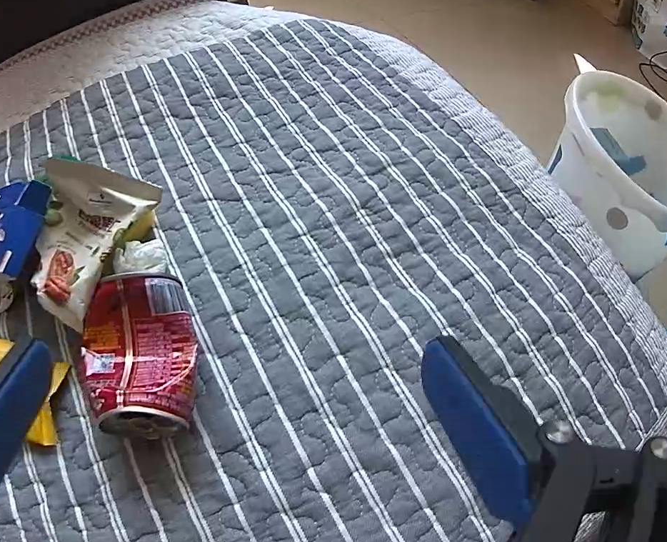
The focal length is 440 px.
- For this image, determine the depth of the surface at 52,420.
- Its depth is about 210 mm.
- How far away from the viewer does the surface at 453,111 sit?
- The camera is 353 mm from the surface at 453,111.
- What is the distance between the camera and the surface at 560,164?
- Depth: 360 mm.
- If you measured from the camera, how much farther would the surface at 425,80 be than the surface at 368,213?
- Just about 71 mm.
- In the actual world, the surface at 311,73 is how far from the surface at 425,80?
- My estimate is 106 mm.
